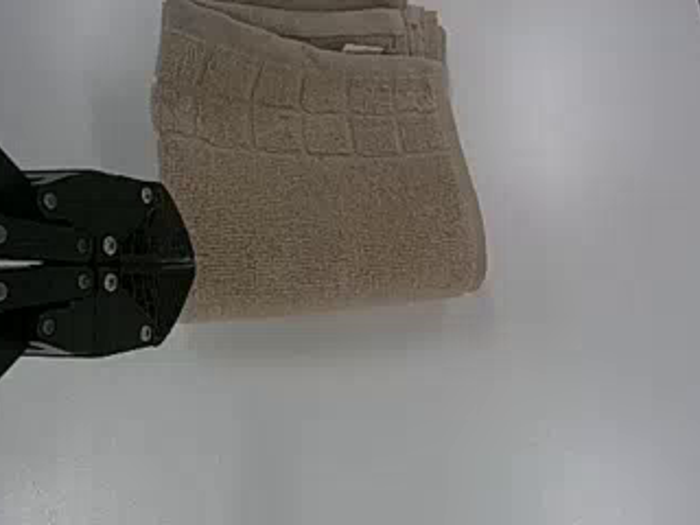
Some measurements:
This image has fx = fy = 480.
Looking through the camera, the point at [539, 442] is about 28.3 centimetres away.
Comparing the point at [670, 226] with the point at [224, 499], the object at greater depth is the point at [670, 226].
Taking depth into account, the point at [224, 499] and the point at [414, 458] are 10.4 centimetres apart.
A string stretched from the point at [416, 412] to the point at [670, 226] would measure 24.4 centimetres.
